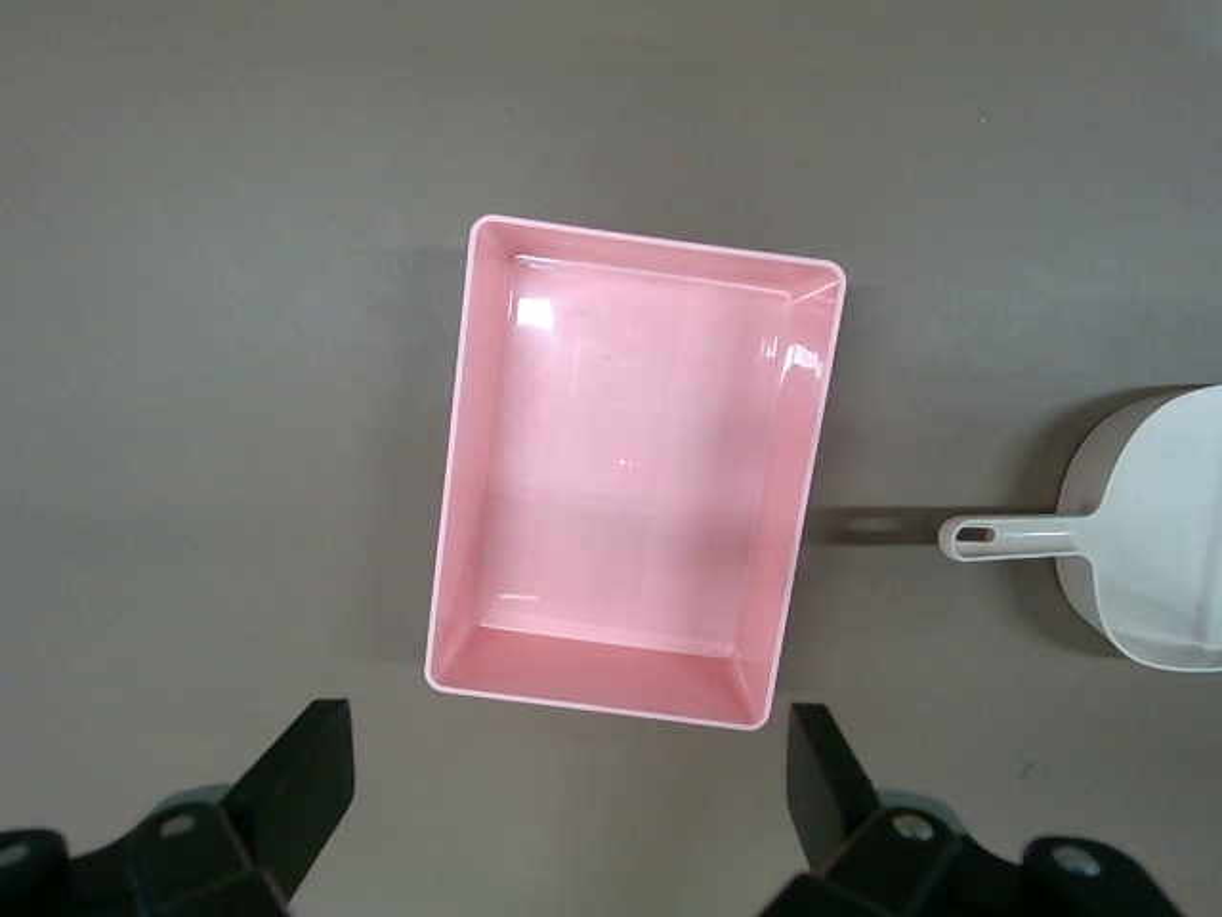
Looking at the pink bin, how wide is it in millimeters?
242 millimetres
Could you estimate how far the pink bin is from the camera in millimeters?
588 millimetres
